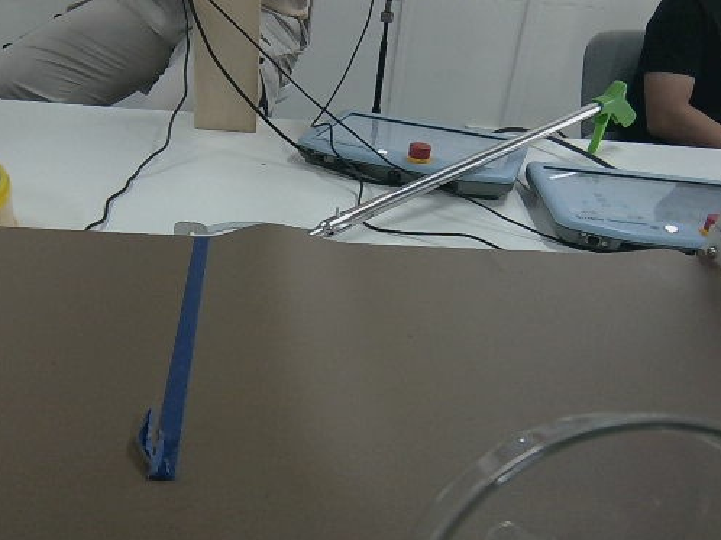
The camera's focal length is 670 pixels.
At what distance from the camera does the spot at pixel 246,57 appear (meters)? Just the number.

0.993

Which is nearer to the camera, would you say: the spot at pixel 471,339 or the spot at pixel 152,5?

spot at pixel 471,339

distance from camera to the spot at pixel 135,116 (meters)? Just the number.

1.060

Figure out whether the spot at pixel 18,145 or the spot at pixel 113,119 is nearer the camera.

spot at pixel 18,145

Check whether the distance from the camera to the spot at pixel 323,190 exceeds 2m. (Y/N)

N

